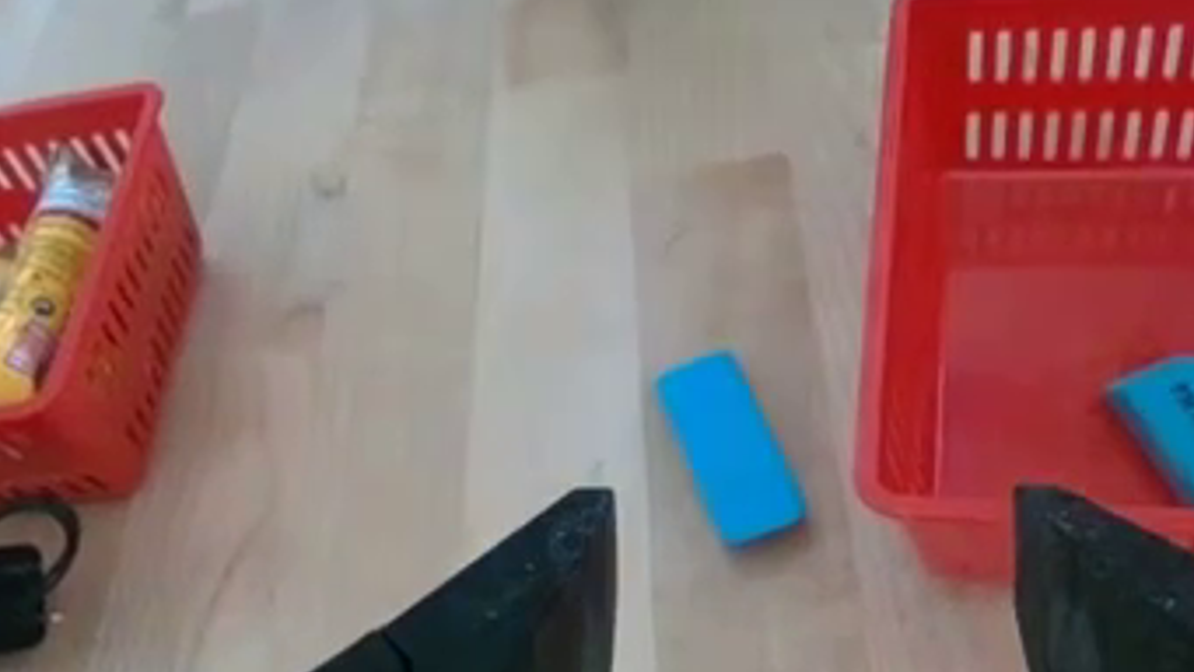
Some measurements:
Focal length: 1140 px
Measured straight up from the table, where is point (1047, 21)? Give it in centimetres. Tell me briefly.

Point (1047, 21) is 4.8 cm above the table.

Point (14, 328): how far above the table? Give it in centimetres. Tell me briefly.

Point (14, 328) is 5.1 cm above the table.

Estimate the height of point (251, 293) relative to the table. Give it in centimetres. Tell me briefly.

Relative to the table, the height of point (251, 293) is 0.0 cm.

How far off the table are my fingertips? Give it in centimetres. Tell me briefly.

The fingertips are 14.5 cm off the table.

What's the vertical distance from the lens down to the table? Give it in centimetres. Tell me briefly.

The camera is 24.4 cm above the table.

